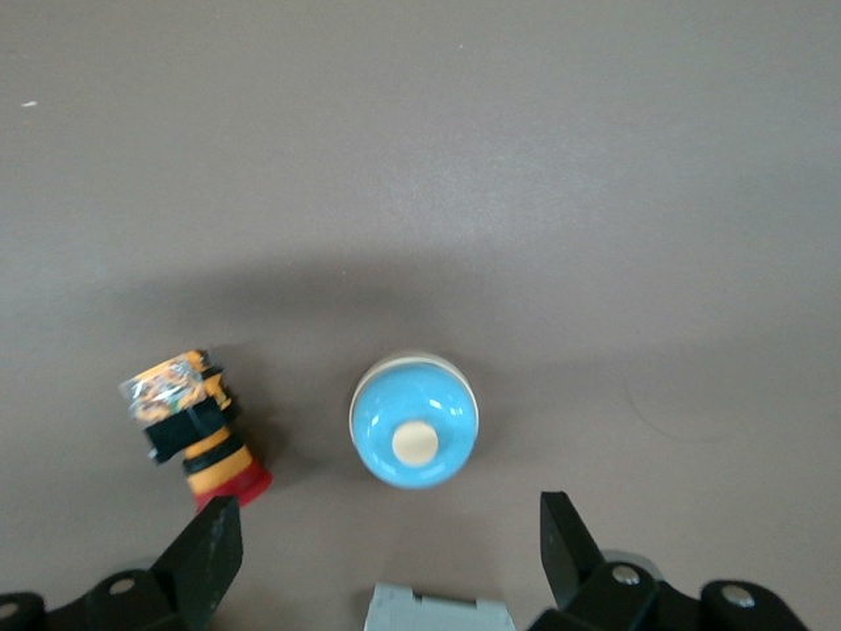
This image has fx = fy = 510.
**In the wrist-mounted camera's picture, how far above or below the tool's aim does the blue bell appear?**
up by 8 mm

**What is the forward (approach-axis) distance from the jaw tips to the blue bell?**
approximately 57 mm

